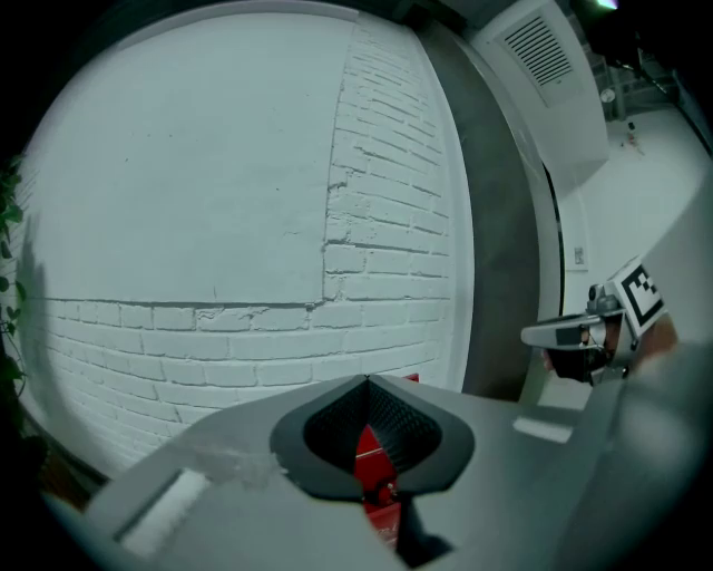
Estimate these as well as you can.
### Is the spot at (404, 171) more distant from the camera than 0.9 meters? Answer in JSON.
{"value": false}

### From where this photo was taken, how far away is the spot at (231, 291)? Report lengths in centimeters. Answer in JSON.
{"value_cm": 28.2}

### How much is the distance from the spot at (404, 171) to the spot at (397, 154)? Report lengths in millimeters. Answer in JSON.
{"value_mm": 56}

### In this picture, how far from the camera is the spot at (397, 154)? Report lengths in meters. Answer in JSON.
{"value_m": 0.399}

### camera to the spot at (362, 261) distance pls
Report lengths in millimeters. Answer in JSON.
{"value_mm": 376}

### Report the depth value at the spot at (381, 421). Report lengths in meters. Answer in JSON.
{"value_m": 0.086}

